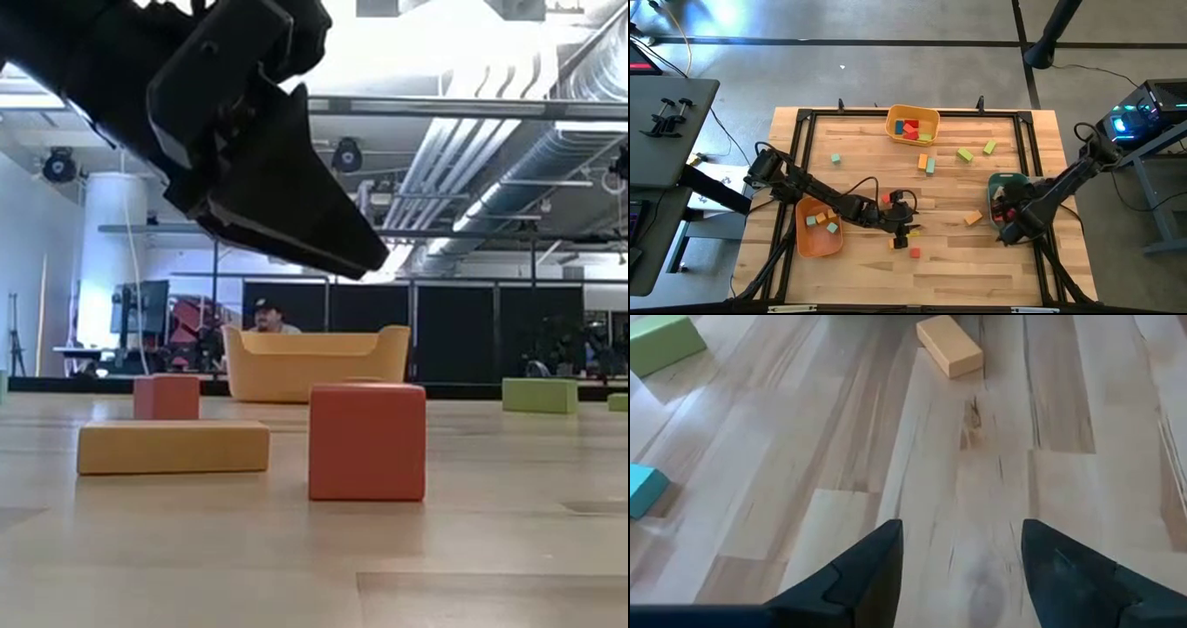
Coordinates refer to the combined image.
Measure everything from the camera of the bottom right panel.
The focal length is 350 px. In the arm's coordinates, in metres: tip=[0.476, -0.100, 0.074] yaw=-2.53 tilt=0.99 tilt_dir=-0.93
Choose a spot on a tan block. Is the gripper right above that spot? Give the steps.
Tan block: pixel (949, 345)
Going straight down, the gripper lands at: (963, 612)
Gap right in the picture ≈ -0.001 m
Gap up in the picture ≈ 0.195 m
Picture right, in the arm's axes = (cos(yaw), sin(yaw)) = (cos(-2.53), sin(-2.53)) = (-0.819, -0.574)
Picture up, in the arm's axes = (-sin(yaw), cos(yaw)) = (0.574, -0.819)
Move = gap right · picture right + gap up · picture up = -0.001 · (-0.819, -0.574) + 0.195 · (0.574, -0.819) = (0.113, -0.159) m
Target = tip + move = (0.476, -0.100) + (0.113, -0.159) = (0.589, -0.259) m
Distance to move = √(0.113² + (-0.159)²) = 0.195 m
Lined up (within 0.02 m)? 0.195 ≥ 0.02, so no
